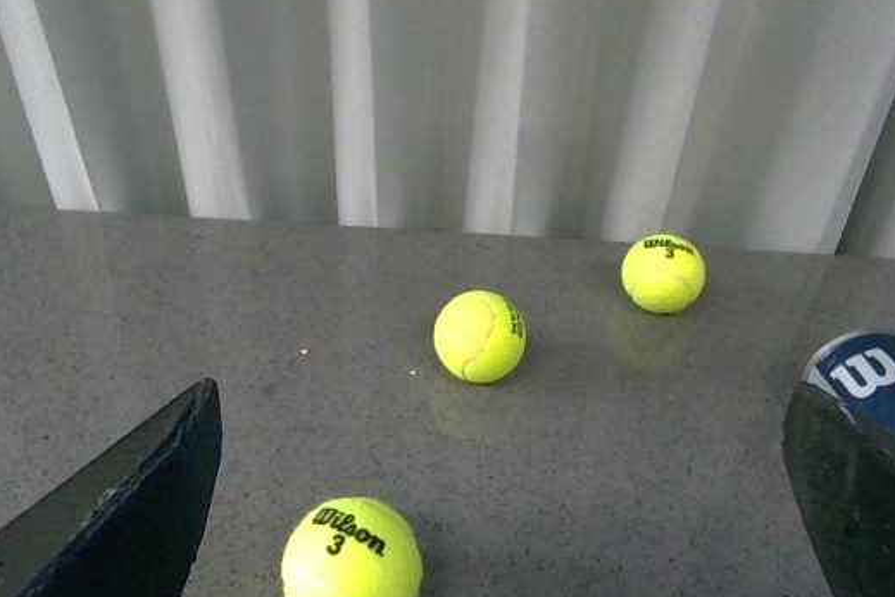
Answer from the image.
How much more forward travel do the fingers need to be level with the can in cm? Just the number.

21.1

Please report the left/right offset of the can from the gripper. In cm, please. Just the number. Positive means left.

-22.8

